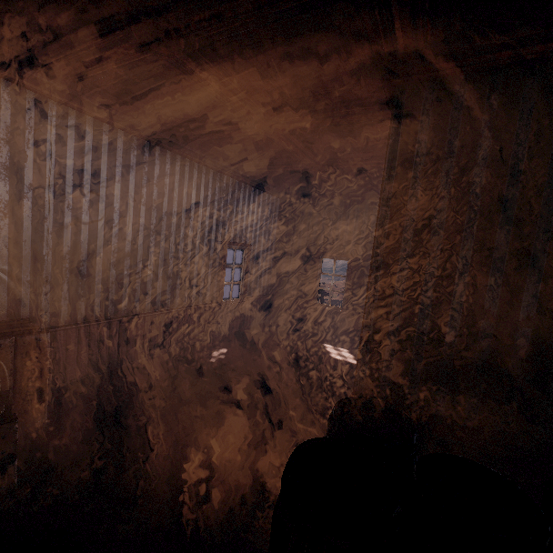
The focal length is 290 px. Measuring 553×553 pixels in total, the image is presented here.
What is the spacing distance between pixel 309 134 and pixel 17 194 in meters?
3.81

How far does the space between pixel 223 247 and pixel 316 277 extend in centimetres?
285

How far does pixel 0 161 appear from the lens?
324 cm

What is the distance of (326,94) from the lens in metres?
3.18

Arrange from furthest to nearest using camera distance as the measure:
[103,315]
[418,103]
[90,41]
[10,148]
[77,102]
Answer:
[103,315]
[77,102]
[10,148]
[90,41]
[418,103]

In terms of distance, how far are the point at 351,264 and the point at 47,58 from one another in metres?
6.67

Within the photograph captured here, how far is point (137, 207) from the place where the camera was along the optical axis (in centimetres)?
477

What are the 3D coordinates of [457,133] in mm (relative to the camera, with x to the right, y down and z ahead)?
(1456, -1151, 2358)

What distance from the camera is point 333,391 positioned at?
482 centimetres

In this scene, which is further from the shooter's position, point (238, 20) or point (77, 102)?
point (77, 102)

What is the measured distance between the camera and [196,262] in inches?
240

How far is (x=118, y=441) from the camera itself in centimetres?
310

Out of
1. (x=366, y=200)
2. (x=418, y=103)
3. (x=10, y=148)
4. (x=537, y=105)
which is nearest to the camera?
(x=537, y=105)

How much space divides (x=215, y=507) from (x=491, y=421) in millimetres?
2365

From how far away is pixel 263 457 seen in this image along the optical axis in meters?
3.12

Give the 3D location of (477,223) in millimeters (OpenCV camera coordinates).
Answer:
(1586, -419, 2309)

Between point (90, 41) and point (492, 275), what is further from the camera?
point (90, 41)

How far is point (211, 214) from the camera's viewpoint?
248 inches

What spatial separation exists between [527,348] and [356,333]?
5.62m

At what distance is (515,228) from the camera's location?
2.20 m

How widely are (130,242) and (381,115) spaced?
408 cm

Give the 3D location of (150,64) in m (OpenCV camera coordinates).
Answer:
(-1.28, -2.16, 2.96)

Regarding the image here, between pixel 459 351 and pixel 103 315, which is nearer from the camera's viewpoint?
pixel 459 351
